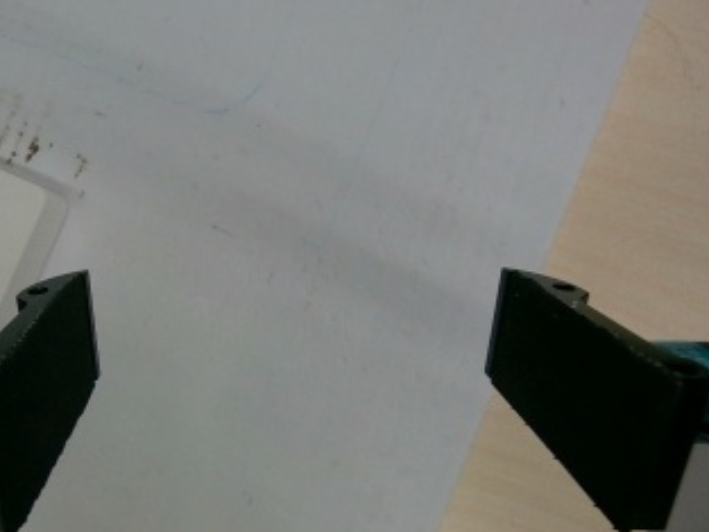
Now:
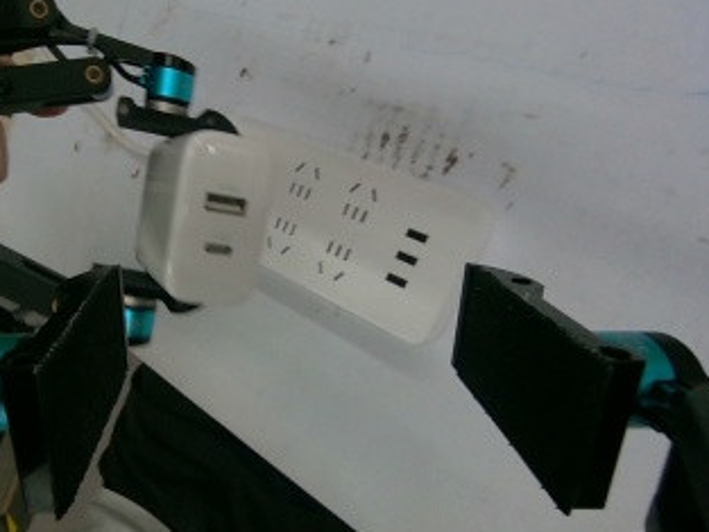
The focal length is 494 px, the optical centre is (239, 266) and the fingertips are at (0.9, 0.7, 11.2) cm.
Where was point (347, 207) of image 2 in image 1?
out of view
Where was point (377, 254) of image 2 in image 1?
out of view
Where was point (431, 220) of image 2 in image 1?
[0, 204]
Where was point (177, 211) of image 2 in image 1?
out of view
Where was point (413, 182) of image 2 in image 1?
out of view
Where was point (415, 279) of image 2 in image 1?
out of view
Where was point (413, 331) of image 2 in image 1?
out of view
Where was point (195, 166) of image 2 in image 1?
out of view
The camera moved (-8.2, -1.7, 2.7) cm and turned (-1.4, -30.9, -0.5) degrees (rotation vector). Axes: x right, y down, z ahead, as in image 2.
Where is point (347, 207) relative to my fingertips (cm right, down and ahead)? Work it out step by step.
Same point in image 1: out of view, so can't triangulate
Depth by eye ~ 30.5 cm
Right of the camera = (x - centre x) * depth / focal length = (347 - 239) * 30.5 / 494 = 6.7 cm
Down from the camera = (y - centre y) * depth / focal length = (207 - 266) * 30.5 / 494 = -3.6 cm
From the fingertips = (right, down, depth) - fingertips = (6.7, -3.6, 30.5) - (0.9, 0.7, 11.2) = (5.8, -4.3, 19.3) cm
Would the fingertips close on that exact spot? no
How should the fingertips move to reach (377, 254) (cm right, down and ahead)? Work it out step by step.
Same point in image 1: out of view, so can't triangulate
Depth by eye ~ 29.3 cm
Right of the camera = (x - centre x) * depth / focal length = (377 - 239) * 29.3 / 494 = 8.2 cm
Down from the camera = (y - centre y) * depth / focal length = (254 - 266) * 29.3 / 494 = -0.7 cm
From the fingertips = (right, down, depth) - fingertips = (8.2, -0.7, 29.3) - (0.9, 0.7, 11.2) = (7.3, -1.4, 18.1) cm
Would the fingertips close on that exact spot? no
